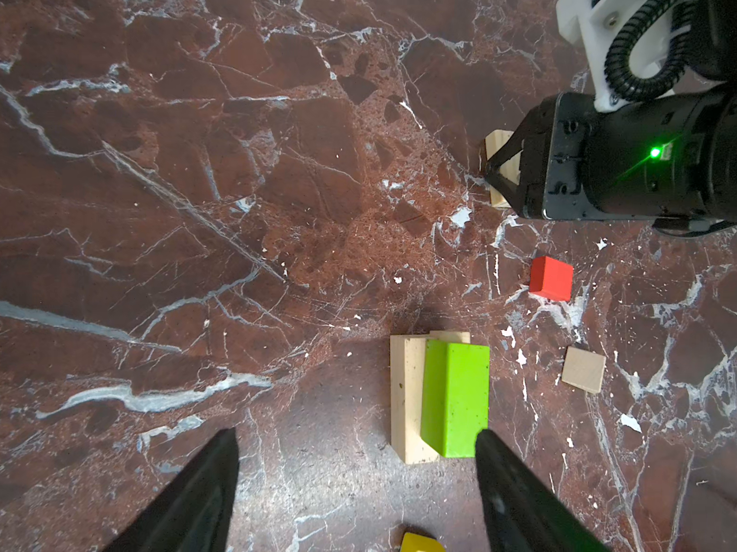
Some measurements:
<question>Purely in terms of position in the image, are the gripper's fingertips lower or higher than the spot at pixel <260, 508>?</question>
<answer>Higher</answer>
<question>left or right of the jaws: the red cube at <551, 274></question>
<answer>Right</answer>
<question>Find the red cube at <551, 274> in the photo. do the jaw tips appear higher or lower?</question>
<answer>Lower</answer>
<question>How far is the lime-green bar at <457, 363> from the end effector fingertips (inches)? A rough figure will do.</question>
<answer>4 in</answer>
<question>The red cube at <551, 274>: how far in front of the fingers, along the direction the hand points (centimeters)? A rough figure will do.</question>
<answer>18 cm</answer>
